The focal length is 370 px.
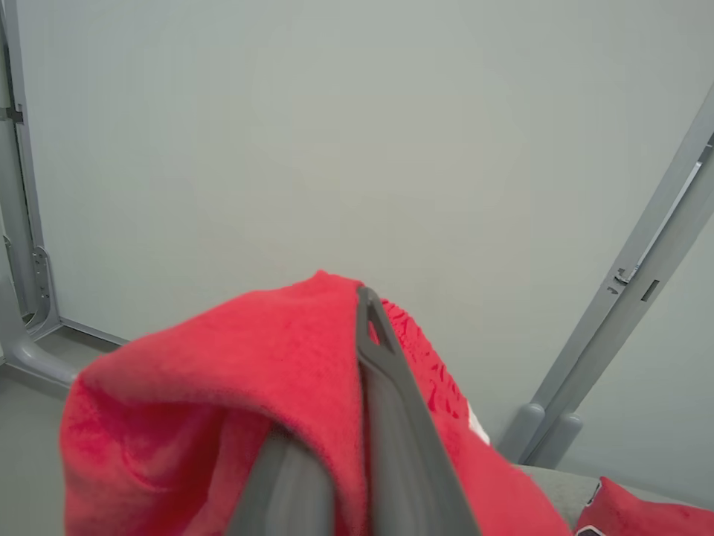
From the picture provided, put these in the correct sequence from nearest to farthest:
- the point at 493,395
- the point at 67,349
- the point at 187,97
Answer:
the point at 187,97 < the point at 493,395 < the point at 67,349

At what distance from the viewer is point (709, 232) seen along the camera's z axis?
0.489 m

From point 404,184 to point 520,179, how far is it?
6.12 inches

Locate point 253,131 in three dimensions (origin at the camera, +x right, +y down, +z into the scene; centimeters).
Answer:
(-15.2, -20.2, 52.8)

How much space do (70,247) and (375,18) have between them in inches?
26.67

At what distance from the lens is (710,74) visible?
0.423 meters

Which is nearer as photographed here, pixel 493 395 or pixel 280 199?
pixel 280 199

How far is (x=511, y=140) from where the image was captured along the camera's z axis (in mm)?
485

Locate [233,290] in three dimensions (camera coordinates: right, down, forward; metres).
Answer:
(-0.221, 0.041, 0.644)

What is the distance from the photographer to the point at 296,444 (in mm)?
61

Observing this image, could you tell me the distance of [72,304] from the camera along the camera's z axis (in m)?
0.724

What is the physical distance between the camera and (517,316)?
1.905 ft

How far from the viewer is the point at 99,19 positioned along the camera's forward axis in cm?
49.0

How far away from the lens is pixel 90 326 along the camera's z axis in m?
0.742

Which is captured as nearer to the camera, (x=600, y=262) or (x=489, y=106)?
(x=489, y=106)

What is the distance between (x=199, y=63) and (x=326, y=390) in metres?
0.573

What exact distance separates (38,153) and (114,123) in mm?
182

